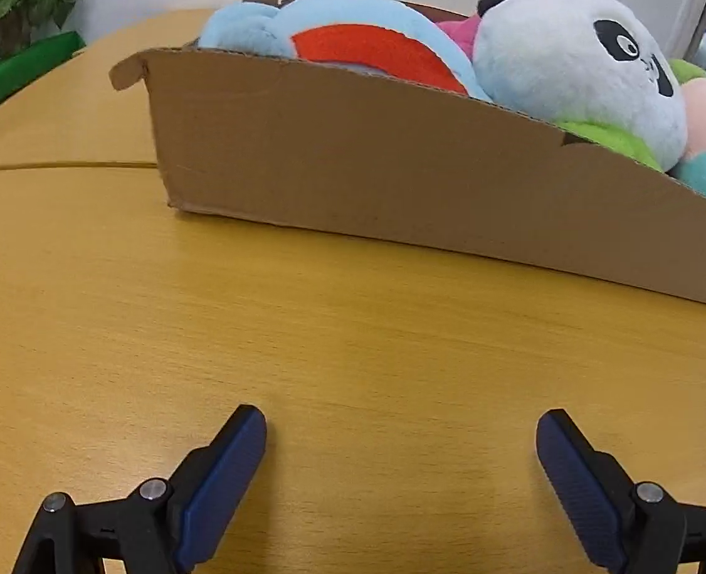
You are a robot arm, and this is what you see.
[request] Which has the larger depth value, the spot at pixel (579,490) or the spot at pixel (491,111)?
[reply] the spot at pixel (491,111)
[request] I'm trying to tell which is farther from the camera, the bare wooden table at (84,320) or the spot at pixel (489,289).
[reply] the spot at pixel (489,289)
[request] From the camera, how far is the spot at pixel (496,75)?
[reply] approximately 0.184 metres
